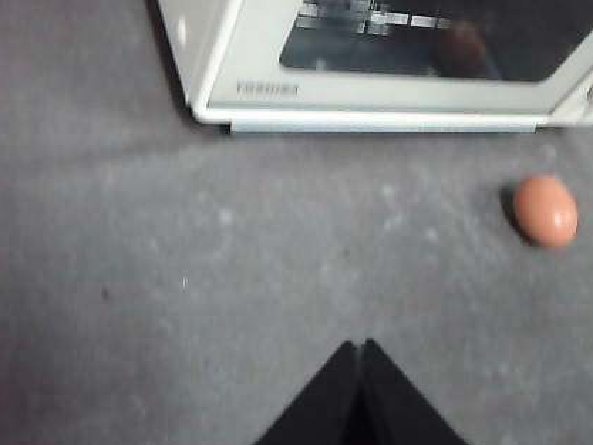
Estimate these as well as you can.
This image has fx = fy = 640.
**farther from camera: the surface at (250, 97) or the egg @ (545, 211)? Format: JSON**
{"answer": "egg @ (545, 211)"}

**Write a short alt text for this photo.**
A view down past a dark gripper at a grey surface with a small rounded object and a pale appliance on it.

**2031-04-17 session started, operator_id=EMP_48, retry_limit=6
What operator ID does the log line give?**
The operator ID in the log line is EMP_48.

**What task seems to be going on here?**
The gripper may be about to pick up the egg, though it isn't holding anything yet.

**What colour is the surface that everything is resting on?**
The surface is dark grey.

